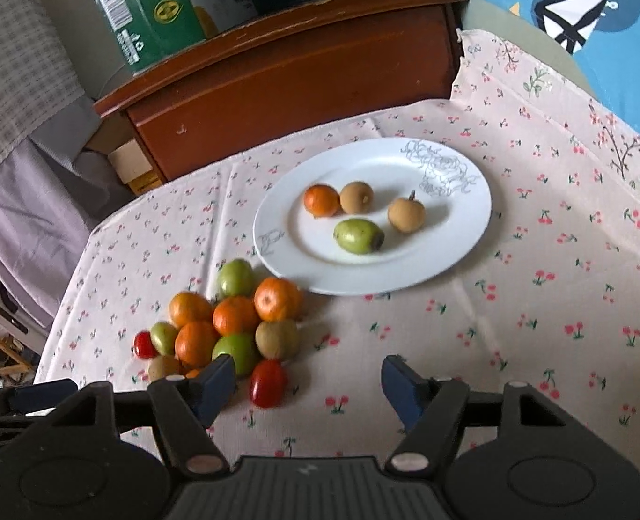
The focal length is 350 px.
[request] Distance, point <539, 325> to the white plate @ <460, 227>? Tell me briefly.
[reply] Estimated: 0.096 meters.
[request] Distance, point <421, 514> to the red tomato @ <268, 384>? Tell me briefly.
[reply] Estimated: 0.165 meters.
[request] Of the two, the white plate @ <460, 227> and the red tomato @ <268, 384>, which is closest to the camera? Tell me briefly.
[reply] the red tomato
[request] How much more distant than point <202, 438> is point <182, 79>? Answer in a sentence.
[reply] Point <182, 79> is farther by 0.308 meters.
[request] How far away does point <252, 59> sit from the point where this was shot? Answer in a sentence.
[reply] It's roughly 0.365 meters from the lens.
